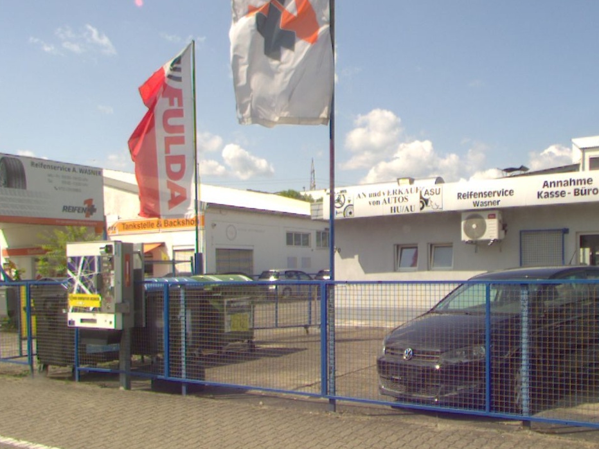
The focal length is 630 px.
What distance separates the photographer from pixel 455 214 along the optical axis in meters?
15.3

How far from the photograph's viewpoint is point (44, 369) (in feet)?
31.8

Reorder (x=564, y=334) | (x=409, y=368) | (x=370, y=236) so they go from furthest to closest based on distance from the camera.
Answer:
(x=370, y=236) → (x=409, y=368) → (x=564, y=334)

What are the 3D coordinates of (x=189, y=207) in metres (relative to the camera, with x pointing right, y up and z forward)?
(-2.25, 0.31, 13.49)

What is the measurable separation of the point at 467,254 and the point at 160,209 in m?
7.21

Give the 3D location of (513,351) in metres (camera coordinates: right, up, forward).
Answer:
(1.95, -1.11, 5.52)

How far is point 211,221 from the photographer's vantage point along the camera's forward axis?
31.0 metres

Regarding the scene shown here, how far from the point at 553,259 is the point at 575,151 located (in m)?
68.1

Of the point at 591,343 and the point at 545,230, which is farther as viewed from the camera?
the point at 545,230

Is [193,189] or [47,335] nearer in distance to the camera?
[47,335]

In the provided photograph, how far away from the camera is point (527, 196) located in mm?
13631

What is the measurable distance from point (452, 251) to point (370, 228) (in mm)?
2334

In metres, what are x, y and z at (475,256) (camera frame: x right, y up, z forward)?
(4.28, -0.74, 14.98)

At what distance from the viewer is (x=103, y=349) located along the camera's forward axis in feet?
31.3

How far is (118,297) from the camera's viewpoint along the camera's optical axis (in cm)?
770

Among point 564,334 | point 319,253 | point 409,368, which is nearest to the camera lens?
point 564,334

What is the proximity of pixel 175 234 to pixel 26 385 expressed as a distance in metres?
23.7

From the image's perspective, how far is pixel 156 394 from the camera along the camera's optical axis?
7.48 m

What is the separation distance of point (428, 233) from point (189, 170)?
609 centimetres

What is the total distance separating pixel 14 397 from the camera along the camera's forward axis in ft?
24.8

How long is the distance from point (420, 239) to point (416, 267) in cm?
72

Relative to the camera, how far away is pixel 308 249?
122ft

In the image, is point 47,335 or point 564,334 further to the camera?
point 47,335
